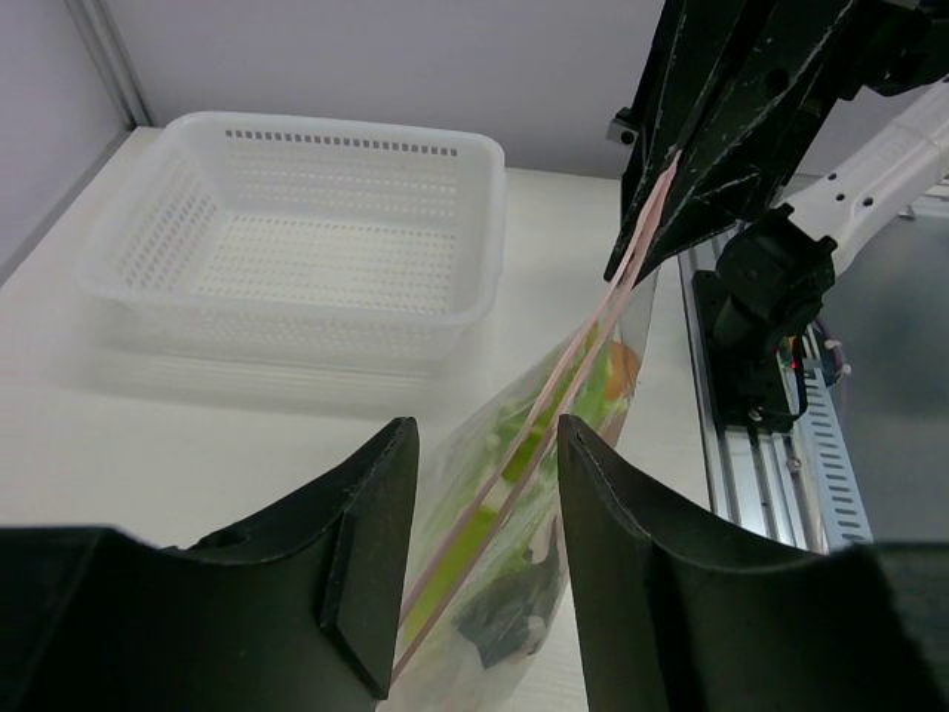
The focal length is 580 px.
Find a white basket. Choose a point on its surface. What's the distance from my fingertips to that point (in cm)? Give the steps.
Where the fingertips would meet: pixel (485, 431), depth ≈ 14.9 cm
White basket: pixel (323, 241), depth ≈ 65.0 cm
Forward = object depth - fingertip depth = 65.0 - 14.9 = 50.1 cm
Right of the fingertips ≈ -17.8 cm
Down from the fingertips ≈ -14.9 cm
Straight-line distance = √(forward² + right² + down²) = √(50.1² + (-17.8)² + (-14.9)²) = 55.2 cm
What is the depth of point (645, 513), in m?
0.084
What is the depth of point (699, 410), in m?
0.547
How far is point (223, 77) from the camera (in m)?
0.748
